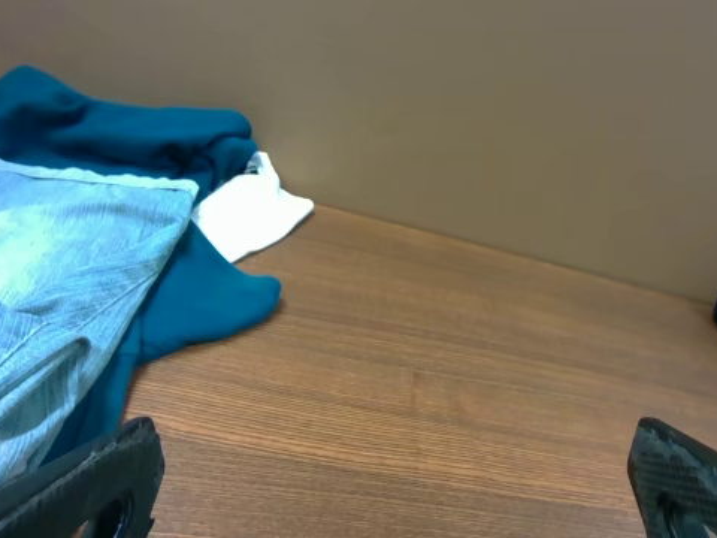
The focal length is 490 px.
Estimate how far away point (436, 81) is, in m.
0.54
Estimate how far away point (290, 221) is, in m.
0.54
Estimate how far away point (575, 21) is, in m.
0.51
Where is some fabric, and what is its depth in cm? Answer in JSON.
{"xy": [48, 241], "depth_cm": 33.3}
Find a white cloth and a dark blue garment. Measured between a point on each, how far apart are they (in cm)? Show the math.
White cloth: at (247, 215), depth ~ 49.7 cm
Dark blue garment: at (29, 120), depth ~ 46.2 cm
Gap across the image ~ 22.0 cm
Depth gap = 49.7 - 46.2 = 3.5 cm
Straight-line distance = sqrt(gap across the image**2 + depth gap**2) = sqrt(22.0**2 + 3.5**2) = 22.3 cm
